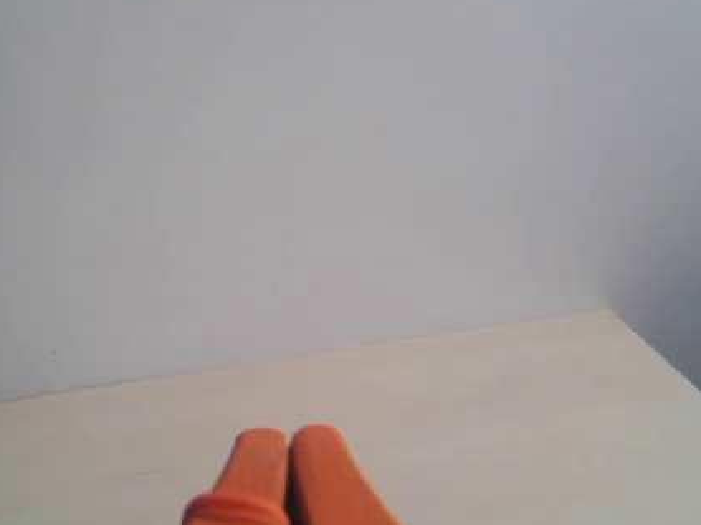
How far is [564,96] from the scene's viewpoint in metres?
0.732

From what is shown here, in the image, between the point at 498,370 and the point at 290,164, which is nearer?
the point at 290,164

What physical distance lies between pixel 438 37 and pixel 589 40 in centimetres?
13.2

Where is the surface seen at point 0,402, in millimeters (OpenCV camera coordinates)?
(-327, 131, 740)

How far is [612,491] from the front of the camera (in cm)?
61.0

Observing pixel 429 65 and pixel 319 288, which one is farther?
pixel 319 288

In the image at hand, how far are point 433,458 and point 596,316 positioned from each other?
280mm

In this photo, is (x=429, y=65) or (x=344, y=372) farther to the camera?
(x=344, y=372)

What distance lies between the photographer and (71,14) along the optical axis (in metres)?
0.612

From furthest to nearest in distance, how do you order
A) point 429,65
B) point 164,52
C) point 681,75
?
point 681,75, point 429,65, point 164,52

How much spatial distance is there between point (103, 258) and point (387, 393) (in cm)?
27.9

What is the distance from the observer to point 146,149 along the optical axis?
2.203 feet

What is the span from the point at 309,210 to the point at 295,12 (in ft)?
0.565

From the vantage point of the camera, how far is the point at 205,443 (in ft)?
2.211

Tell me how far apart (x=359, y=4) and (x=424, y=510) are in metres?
0.394

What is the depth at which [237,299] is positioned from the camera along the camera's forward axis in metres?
0.751

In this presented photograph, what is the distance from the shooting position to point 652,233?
81.5 cm

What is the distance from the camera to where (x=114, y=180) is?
0.677 metres

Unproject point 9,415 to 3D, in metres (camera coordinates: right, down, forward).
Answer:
(-0.310, 0.139, 0.721)

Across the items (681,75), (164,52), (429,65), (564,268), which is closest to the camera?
(164,52)

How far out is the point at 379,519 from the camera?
89 mm

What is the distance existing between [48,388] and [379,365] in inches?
12.29

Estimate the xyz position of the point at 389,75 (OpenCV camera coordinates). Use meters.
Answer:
(0.032, -0.157, 0.688)
